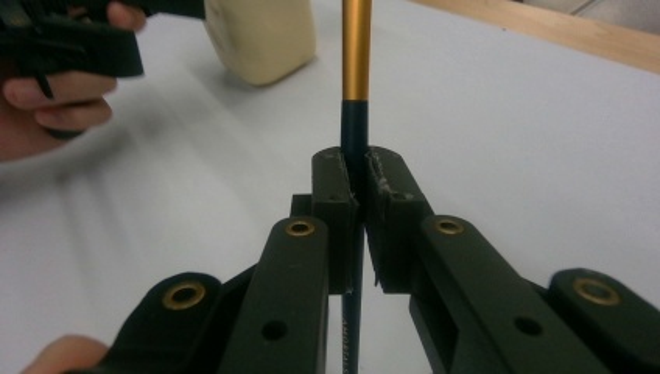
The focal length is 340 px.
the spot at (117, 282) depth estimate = 0.208 metres
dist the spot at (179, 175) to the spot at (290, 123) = 0.096 metres
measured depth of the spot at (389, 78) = 0.304 metres
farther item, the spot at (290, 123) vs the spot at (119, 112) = The spot at (119, 112)
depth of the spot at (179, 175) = 0.261 metres
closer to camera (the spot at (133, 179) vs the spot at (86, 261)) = The spot at (86, 261)
